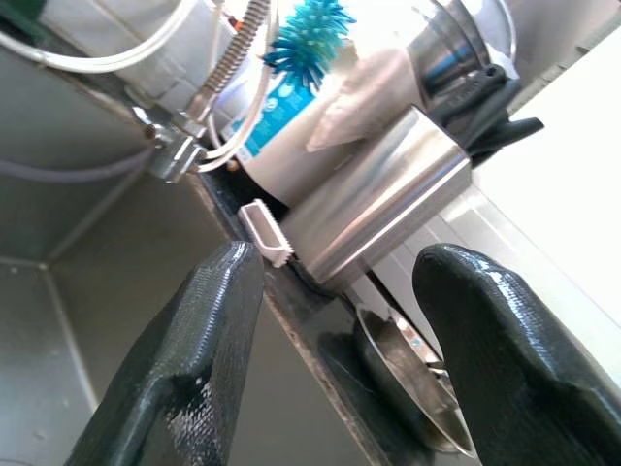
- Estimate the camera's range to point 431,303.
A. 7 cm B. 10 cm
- B. 10 cm
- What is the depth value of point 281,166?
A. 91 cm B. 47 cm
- B. 47 cm
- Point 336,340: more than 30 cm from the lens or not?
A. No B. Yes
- B. Yes
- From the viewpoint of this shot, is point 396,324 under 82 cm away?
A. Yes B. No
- A. Yes
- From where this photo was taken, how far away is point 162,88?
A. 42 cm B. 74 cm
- A. 42 cm
